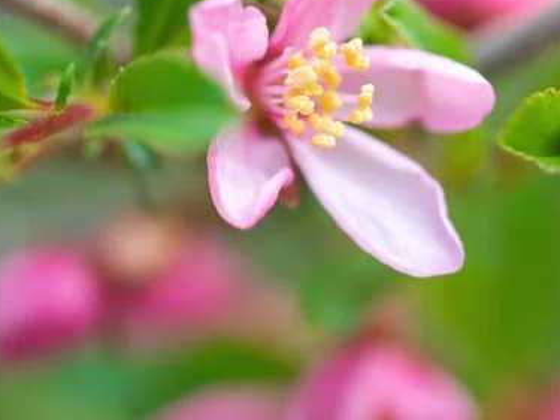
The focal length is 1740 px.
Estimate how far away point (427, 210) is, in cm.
12.5
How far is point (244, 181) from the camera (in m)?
0.122
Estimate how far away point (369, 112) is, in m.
0.127
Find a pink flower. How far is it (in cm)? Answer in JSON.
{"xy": [327, 93], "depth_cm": 12.9}
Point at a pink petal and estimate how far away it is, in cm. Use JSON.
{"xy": [383, 202], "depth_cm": 12.6}
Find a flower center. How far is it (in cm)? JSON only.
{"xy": [321, 90], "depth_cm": 12.8}
